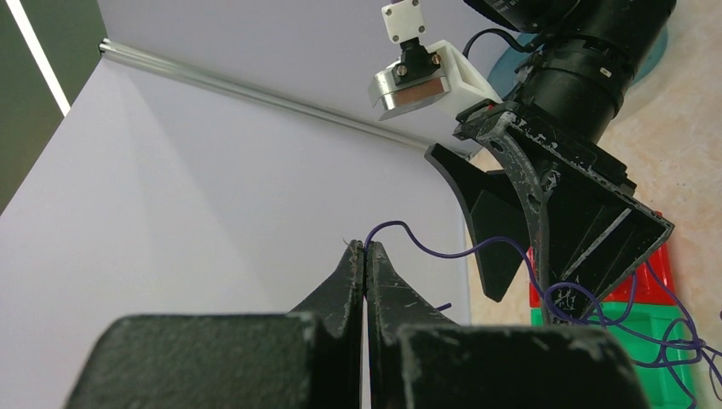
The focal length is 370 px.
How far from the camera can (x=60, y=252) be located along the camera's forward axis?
0.637 metres

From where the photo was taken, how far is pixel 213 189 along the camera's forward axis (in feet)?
2.601

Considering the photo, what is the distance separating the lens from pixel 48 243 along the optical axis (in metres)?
0.637

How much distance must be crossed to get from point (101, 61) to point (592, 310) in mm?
1041

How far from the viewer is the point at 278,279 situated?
2.487 feet

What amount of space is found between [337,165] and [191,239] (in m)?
0.384

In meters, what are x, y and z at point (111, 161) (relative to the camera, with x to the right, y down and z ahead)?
(-0.519, -0.087, 0.739)

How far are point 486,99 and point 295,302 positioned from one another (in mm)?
166

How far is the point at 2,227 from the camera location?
0.621m

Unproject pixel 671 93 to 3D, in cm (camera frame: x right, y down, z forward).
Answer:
(43.7, -16.0, 52.2)

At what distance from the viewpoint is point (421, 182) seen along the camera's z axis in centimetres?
101.6

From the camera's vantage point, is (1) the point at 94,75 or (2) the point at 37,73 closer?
(1) the point at 94,75

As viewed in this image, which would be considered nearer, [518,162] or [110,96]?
[518,162]

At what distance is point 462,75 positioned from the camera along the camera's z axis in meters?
0.207

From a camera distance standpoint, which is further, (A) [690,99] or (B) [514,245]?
(A) [690,99]

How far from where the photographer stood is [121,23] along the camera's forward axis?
803 mm

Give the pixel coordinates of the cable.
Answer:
(446,256)

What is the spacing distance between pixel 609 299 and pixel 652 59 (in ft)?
1.204
